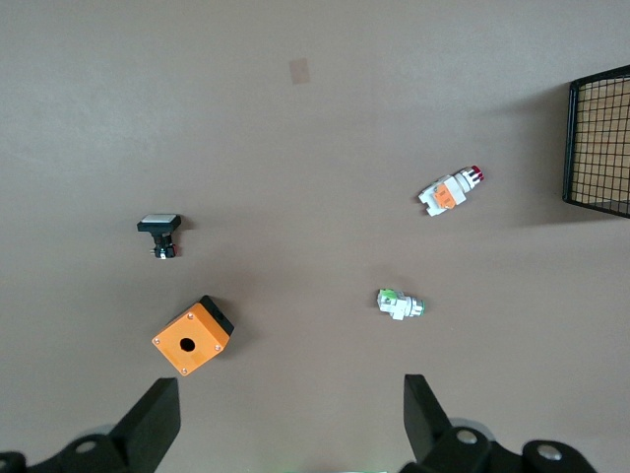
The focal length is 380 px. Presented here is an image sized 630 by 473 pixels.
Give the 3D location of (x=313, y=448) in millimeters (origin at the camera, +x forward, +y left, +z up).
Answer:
(643, 8, -352)

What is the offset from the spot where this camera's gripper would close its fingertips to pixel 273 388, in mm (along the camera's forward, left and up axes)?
(450, 62, -176)

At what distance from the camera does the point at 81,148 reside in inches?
20.60

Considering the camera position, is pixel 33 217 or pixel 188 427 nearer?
pixel 33 217

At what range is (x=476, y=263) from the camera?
54.6cm

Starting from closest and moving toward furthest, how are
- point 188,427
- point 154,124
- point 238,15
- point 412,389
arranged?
point 412,389, point 238,15, point 154,124, point 188,427

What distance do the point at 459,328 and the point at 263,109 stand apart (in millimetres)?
423

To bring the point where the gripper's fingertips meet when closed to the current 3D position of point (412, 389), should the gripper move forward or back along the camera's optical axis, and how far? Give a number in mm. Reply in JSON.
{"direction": "back", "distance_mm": 29}

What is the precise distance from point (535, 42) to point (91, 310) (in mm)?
726

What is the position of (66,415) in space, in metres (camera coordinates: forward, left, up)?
(0.642, 0.428, -0.296)

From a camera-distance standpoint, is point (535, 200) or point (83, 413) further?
point (83, 413)

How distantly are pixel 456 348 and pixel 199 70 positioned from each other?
539 millimetres

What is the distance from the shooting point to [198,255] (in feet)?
1.833

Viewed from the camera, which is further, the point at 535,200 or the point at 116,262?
the point at 116,262

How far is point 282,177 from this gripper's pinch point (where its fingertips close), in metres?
0.391

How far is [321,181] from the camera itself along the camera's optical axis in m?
0.523

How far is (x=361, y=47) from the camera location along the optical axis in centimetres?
47.7

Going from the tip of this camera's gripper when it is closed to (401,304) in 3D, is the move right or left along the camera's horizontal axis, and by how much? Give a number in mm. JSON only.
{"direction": "right", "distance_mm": 126}

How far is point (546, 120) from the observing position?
492mm

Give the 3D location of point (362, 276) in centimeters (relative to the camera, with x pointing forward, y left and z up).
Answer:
(55.8, -6.5, -5.2)

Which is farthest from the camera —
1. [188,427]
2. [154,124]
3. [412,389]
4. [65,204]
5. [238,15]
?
[188,427]

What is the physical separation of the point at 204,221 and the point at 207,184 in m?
0.052

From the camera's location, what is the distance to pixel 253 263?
0.558 metres

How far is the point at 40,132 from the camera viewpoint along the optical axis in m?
0.519

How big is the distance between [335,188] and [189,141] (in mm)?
208

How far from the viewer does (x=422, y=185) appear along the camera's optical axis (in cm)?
51.9

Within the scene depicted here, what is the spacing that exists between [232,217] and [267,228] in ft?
0.167
